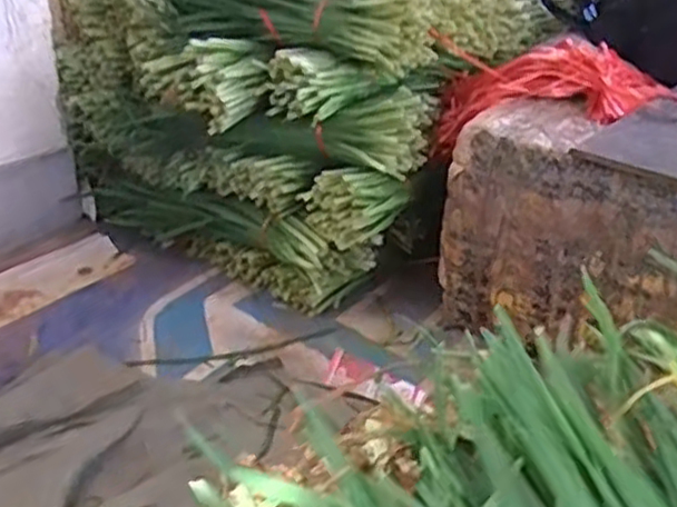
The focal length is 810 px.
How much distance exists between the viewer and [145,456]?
0.820 m

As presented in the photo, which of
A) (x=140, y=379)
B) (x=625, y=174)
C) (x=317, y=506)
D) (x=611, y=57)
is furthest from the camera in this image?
(x=611, y=57)

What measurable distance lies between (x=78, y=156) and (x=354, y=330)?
0.578 metres

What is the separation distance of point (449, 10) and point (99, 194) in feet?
2.082

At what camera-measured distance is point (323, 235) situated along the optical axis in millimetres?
1037

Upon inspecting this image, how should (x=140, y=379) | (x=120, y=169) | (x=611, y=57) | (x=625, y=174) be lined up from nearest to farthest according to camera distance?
(x=625, y=174) → (x=140, y=379) → (x=611, y=57) → (x=120, y=169)

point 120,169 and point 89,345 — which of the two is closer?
point 89,345

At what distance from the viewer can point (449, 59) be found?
1132 mm

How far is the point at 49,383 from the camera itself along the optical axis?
37.02 inches

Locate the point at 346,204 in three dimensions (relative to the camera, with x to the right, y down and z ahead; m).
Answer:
(0.010, -0.062, 1.004)

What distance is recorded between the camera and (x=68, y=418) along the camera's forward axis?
2.909 feet

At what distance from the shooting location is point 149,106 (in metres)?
1.212

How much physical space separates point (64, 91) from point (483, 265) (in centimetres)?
76.8

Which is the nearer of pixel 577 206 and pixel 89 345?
pixel 577 206

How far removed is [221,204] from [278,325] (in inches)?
8.24

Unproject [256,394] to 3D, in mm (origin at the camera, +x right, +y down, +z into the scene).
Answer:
(-94, 163, 942)

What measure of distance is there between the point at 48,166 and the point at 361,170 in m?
0.534

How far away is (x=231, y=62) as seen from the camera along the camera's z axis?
109.8cm

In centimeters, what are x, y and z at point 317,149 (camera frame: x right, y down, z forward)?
(-2.7, -13.7, 106.2)

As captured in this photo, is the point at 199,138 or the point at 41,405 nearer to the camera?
the point at 41,405

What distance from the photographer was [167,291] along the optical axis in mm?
1144

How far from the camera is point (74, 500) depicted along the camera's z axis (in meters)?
0.752

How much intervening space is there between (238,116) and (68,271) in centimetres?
35.2
